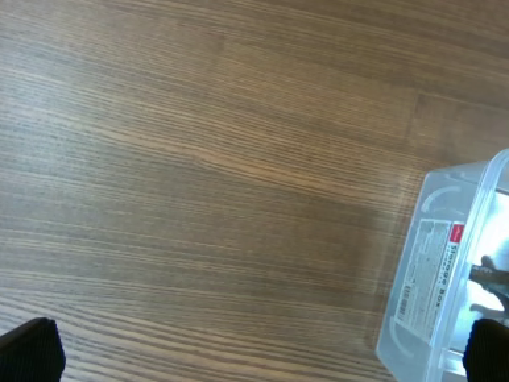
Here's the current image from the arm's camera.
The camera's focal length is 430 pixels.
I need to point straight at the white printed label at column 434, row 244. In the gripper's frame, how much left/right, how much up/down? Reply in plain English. To line the gripper up with the white printed label at column 434, row 244 in its own frame, it should move 0.116 metres right and 0.092 metres down.
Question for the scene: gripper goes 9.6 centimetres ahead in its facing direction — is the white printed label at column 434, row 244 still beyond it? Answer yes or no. yes
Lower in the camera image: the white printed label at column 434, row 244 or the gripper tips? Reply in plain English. The gripper tips are lower in the camera image.
